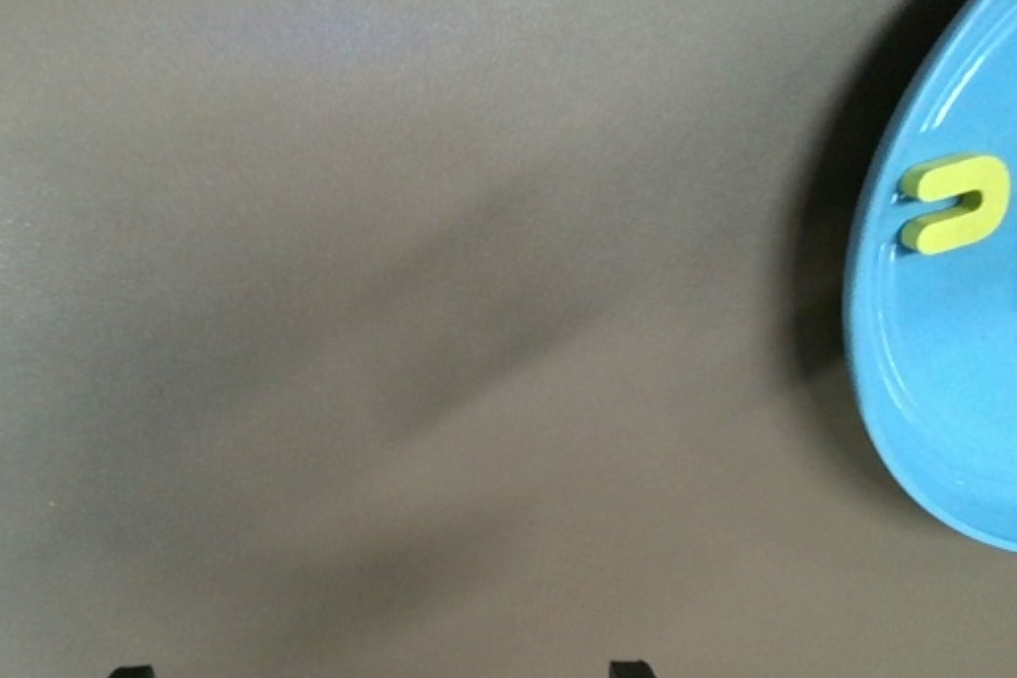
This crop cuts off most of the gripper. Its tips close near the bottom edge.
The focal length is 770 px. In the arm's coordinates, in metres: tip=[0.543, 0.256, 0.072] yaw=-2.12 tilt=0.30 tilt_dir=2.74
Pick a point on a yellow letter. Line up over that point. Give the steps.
Yellow letter: pixel (970, 176)
Going straight down, the gripper lands at: (386, 490)
Gap right in the image ~ 0.152 m
Gap up in the image ~ 0.093 m
Image right, in the arm's axes = (cos(yaw), sin(yaw)) = (cos(-2.12), sin(-2.12)) = (-0.522, -0.853)
Image up, in the arm's axes = (-sin(yaw), cos(yaw)) = (0.853, -0.522)
Move = gap right * image right + gap up * image up = 0.152 * (-0.522, -0.853) + 0.093 * (0.853, -0.522) = (0.000, -0.178) m
New position = tip + move = (0.543, 0.256) + (0.000, -0.178) = (0.543, 0.078) m
Length of the move = sqrt(0.000**2 + (-0.178)**2) = 0.178 m
Lined up before the move (within 0.02 m)? 0.178 >= 0.02, so no
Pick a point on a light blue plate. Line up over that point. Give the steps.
Light blue plate: pixel (952, 333)
Going straight down, the gripper lands at: (386, 490)
Gap right in the image ~ 0.166 m
Gap up in the image ~ 0.047 m
Image right, in the arm's axes = (cos(yaw), sin(yaw)) = (cos(-2.12), sin(-2.12)) = (-0.522, -0.853)
Image up, in the arm's axes = (-sin(yaw), cos(yaw)) = (0.853, -0.522)
Move = gap right * image right + gap up * image up = 0.166 * (-0.522, -0.853) + 0.047 * (0.853, -0.522) = (-0.047, -0.166) m
New position = tip + move = (0.543, 0.256) + (-0.047, -0.166) = (0.496, 0.090) m
Length of the move = sqrt((-0.047)**2 + (-0.166)**2) = 0.173 m
Lined up before the move (within 0.02 m)? 0.173 >= 0.02, so no
